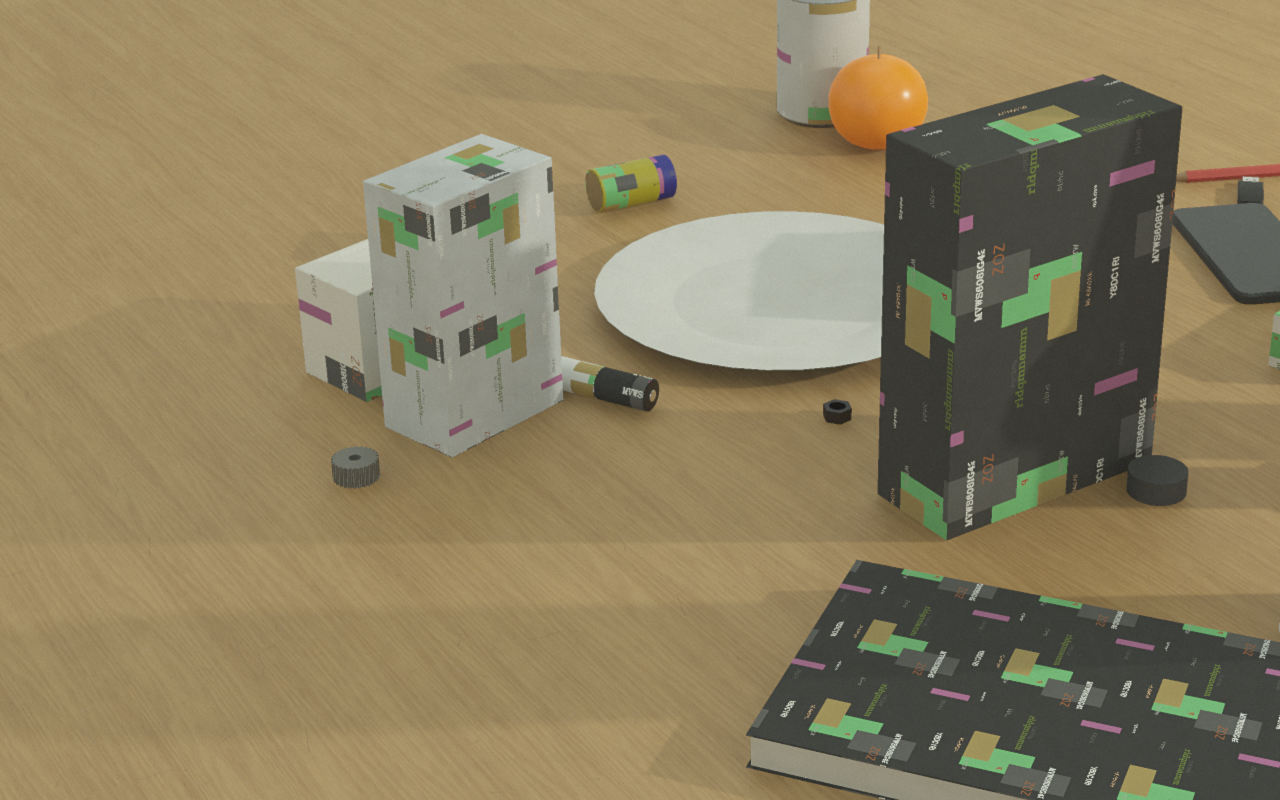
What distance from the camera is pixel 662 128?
1.873 m

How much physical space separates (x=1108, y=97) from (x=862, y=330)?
29.9cm

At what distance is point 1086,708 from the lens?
3.684 feet

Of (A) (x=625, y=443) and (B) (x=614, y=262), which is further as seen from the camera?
(B) (x=614, y=262)

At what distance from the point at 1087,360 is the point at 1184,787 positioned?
0.313 meters

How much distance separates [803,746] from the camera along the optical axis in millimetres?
1102

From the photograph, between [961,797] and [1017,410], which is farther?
[1017,410]

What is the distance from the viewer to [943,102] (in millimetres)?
1907

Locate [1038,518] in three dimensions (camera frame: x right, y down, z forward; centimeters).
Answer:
(22.8, 6.8, 132.0)

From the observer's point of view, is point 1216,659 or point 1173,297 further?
point 1173,297

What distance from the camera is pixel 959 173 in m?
1.197

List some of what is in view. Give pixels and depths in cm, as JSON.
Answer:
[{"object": "phone", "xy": [1236, 247], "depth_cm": 161.9}, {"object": "box", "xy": [465, 292], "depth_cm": 136.4}]

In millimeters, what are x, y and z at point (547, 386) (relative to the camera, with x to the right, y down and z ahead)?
(-58, -8, 1445)

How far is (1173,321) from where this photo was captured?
153.8 cm

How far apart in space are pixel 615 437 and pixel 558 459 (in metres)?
0.043

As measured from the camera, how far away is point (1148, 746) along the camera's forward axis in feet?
3.592

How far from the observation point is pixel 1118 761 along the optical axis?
3.560ft

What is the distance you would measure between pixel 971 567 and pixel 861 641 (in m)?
0.123
